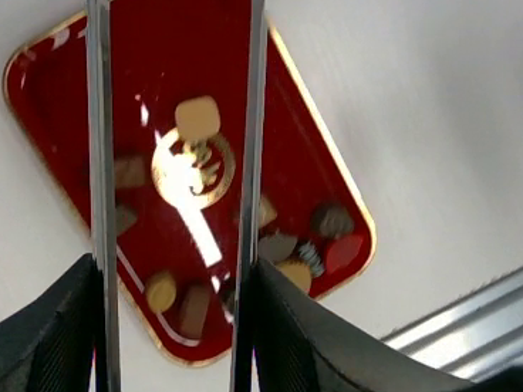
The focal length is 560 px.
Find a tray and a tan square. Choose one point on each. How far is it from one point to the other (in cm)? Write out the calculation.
Tray: pixel (50, 70), depth ≈ 35.6 cm
Tan square: pixel (197, 116), depth ≈ 36.0 cm
Difference in the image plane ≈ 9.8 cm
Depth difference = 36.0 − 35.6 = 0.4 cm
Distance = √(difference in the image plane² + depth difference²) = √(9.8² + 0.4²) = 9.8 cm
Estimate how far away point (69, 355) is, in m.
0.096
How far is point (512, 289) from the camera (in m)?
0.419
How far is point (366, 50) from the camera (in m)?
0.379
